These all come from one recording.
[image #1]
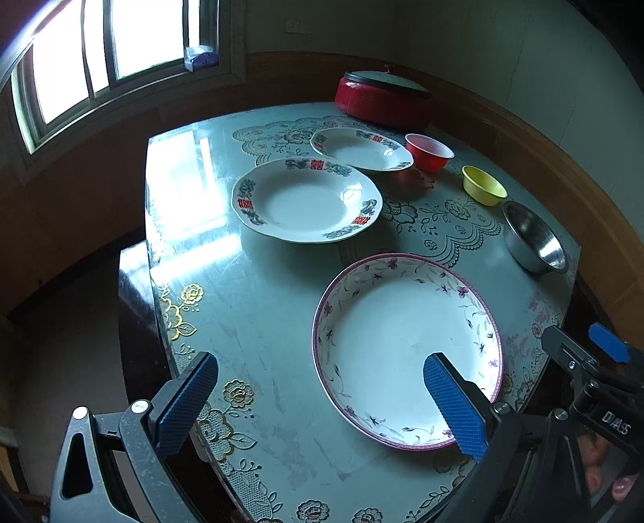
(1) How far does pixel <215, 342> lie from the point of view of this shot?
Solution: 224 mm
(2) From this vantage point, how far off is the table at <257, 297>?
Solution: 258 mm
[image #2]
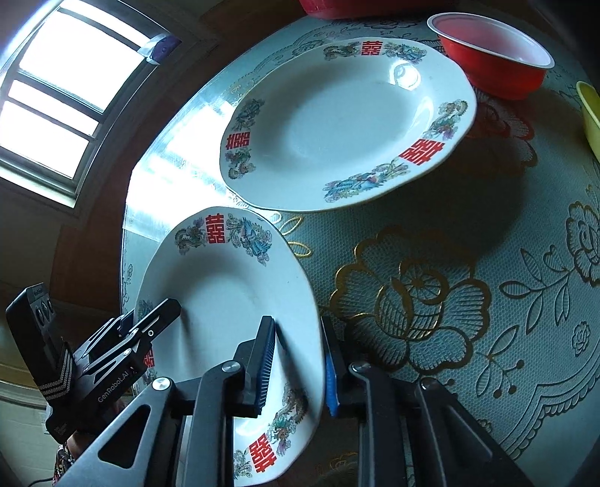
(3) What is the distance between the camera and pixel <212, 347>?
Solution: 171 mm
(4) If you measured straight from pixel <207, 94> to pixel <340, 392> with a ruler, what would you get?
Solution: 553 mm
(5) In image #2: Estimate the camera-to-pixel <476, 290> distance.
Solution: 95 mm
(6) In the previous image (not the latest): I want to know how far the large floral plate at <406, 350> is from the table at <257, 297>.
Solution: 162 mm
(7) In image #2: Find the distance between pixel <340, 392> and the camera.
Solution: 70 mm
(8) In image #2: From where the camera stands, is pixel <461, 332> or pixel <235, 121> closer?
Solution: pixel <461, 332>
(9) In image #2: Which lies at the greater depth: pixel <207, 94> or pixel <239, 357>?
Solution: pixel <207, 94>
